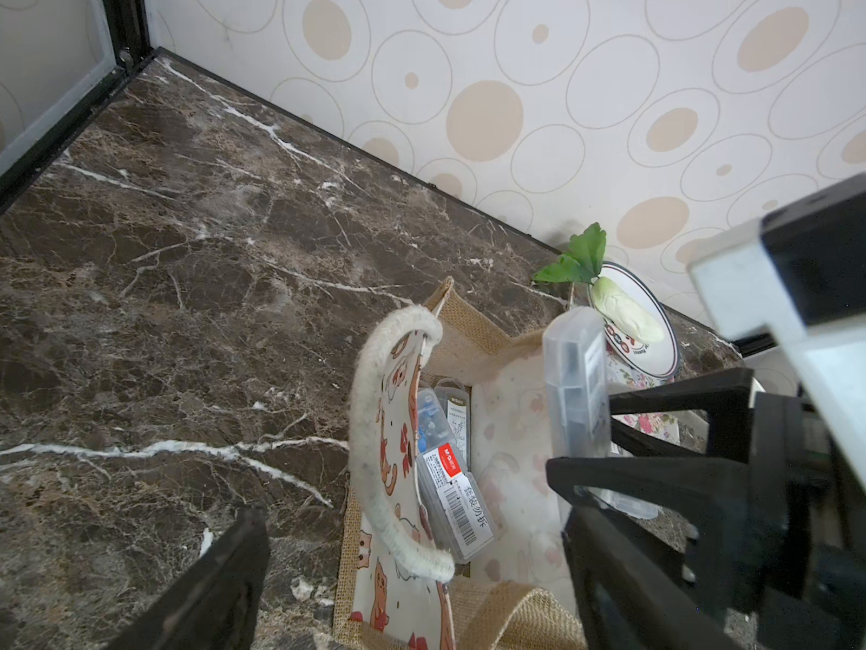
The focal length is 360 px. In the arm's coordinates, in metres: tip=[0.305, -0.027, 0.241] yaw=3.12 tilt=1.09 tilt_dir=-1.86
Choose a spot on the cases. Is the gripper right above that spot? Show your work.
Cases: pixel (448, 479)
Where the gripper would land: (278, 553)
Error right in the image ≈ 0.115 m
Error up in the image ≈ 0.048 m
Image right, in the arm's axes = (cos(yaw), sin(yaw)) = (cos(3.12), sin(3.12)) = (-1.000, 0.022)
Image up, in the arm's axes = (-sin(yaw), cos(yaw)) = (-0.022, -1.000)
Move = error right × image right + error up × image up = 0.115 × (-1.000, 0.022) + 0.048 × (-0.022, -1.000) = (-0.116, -0.045) m
Target = tip + move = (0.305, -0.027) + (-0.116, -0.045) = (0.189, -0.072) m
Length of the move = √((-0.116)² + (-0.045)²) = 0.124 m
Lined up (within 0.02 m)? 0.124 ≥ 0.02, so no
